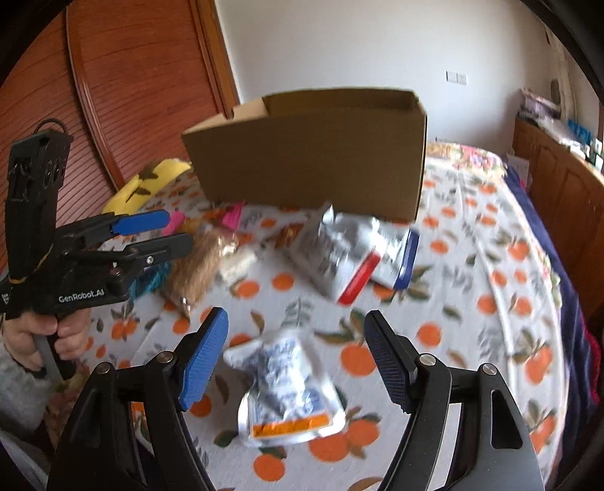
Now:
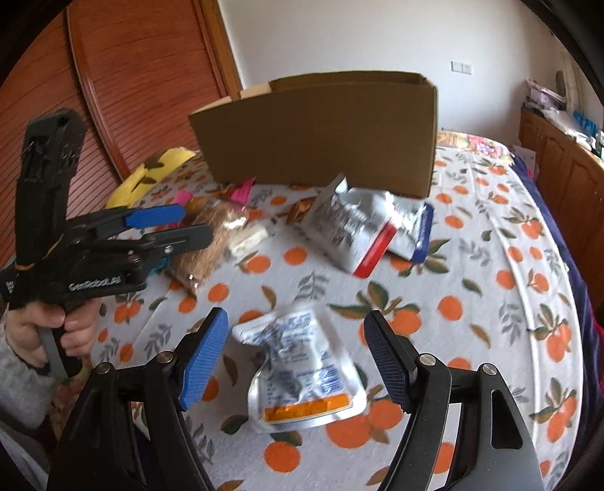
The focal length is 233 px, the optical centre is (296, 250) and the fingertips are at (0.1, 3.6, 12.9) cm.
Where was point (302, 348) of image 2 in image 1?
[287, 372]
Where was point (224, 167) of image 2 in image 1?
[215, 187]
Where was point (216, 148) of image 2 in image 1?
[208, 168]
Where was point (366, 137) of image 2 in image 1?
[354, 163]
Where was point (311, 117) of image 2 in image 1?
[301, 143]
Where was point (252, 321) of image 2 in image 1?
[242, 346]
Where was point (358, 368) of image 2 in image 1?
[338, 391]
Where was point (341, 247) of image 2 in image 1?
[326, 275]
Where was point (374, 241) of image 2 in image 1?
[357, 270]
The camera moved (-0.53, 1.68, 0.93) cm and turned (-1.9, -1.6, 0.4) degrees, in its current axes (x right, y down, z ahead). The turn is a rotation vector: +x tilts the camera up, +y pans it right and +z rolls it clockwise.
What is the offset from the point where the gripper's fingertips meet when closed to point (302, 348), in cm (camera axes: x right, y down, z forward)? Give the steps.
Same point in image 1: (287, 372)
Lens distortion: too large to triangulate
Estimated depth ≈ 13.0 cm
Right of the camera ≈ 0.4 cm
Down from the camera ≈ 5.8 cm
From the fingertips = (right, down, depth) - fingertips = (0.4, 5.8, 13.0) - (0.1, 3.6, 12.9) = (0.3, 2.2, 0.1) cm
Between the fingers? no
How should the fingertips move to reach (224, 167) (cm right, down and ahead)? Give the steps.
Same point in image 1: (215, 187)
Lens distortion: too large to triangulate
Estimated depth ≈ 30.8 cm
Right of the camera ≈ -10.4 cm
Down from the camera ≈ -11.9 cm
From the fingertips = (right, down, depth) - fingertips = (-10.4, -11.9, 30.8) - (0.1, 3.6, 12.9) = (-10.5, -15.5, 17.9) cm
Between the fingers? no
